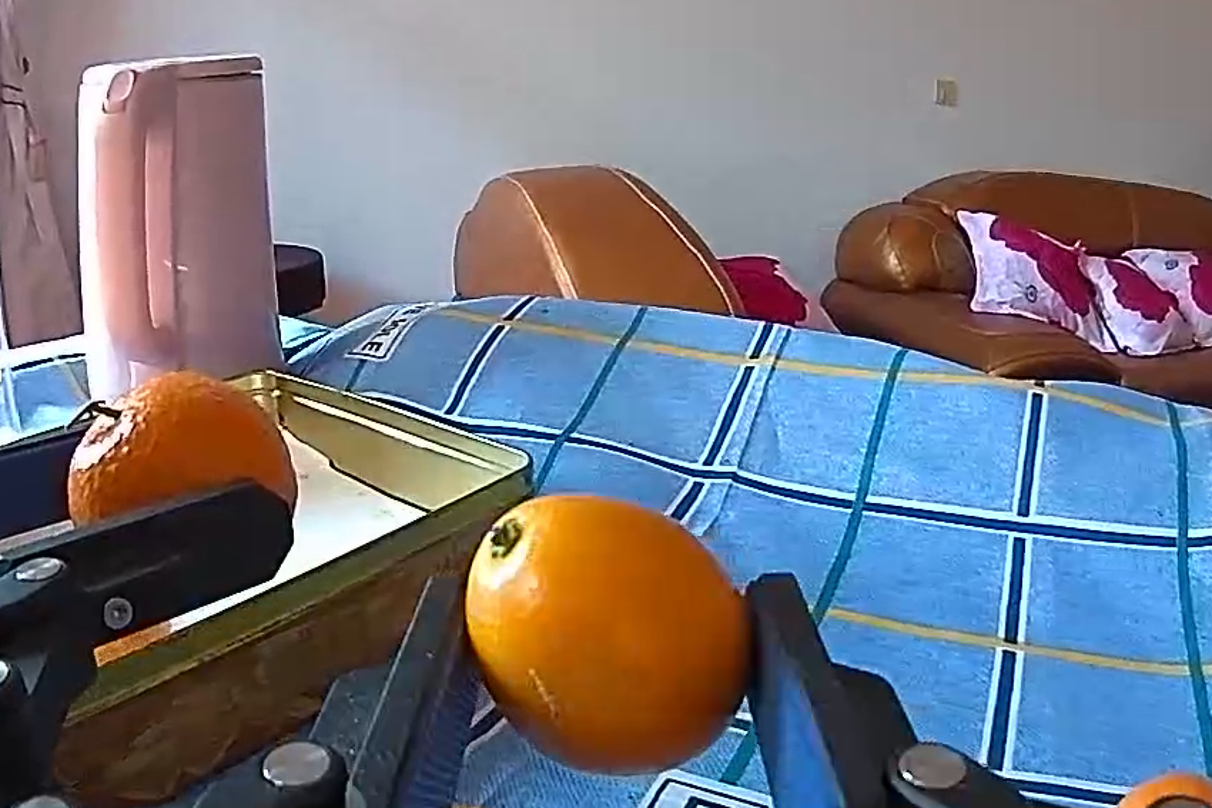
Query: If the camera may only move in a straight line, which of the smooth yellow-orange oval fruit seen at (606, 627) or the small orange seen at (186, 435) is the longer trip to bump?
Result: the small orange
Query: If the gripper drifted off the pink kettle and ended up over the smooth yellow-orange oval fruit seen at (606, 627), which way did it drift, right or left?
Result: right
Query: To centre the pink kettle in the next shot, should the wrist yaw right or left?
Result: left
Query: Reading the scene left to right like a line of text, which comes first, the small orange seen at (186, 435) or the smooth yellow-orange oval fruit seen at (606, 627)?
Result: the small orange
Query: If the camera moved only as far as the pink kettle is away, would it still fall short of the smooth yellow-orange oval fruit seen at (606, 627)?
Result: no
